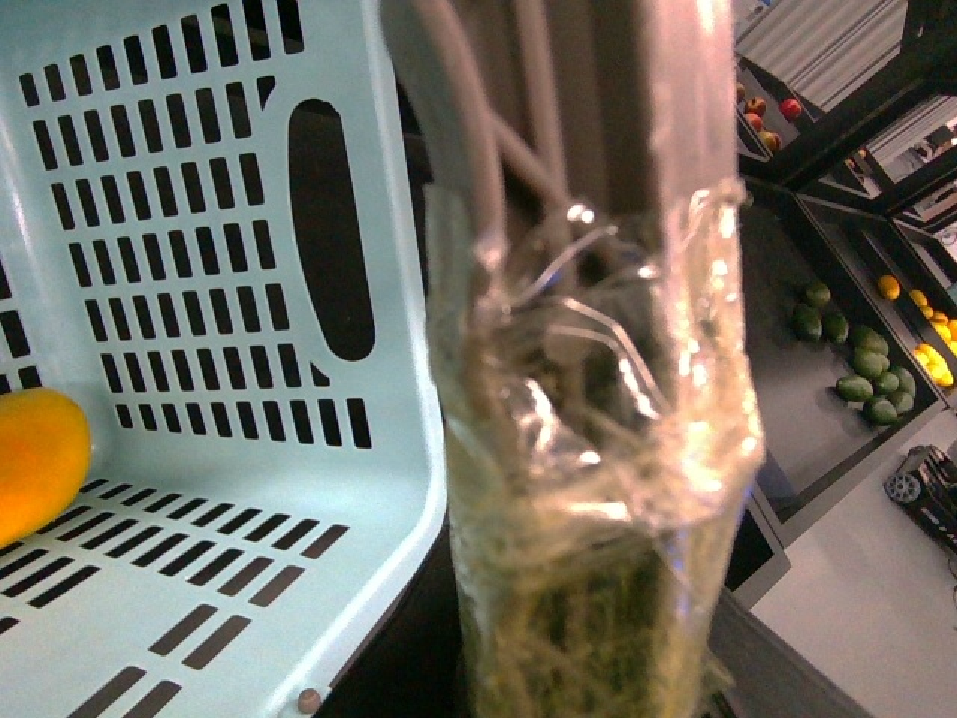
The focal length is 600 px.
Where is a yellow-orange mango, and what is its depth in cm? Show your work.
Position in the image: (38, 456)
Opposite edges: (46, 388), (46, 525)
Size in the image = 525 − 388 = 137 px
Real size ≈ 6.3 cm
Depth = focal length × real size / size in the image = 600 × 6.3 / 137 = 27.6 cm
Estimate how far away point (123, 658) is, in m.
0.198
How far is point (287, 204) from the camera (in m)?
0.252
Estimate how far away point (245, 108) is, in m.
0.244
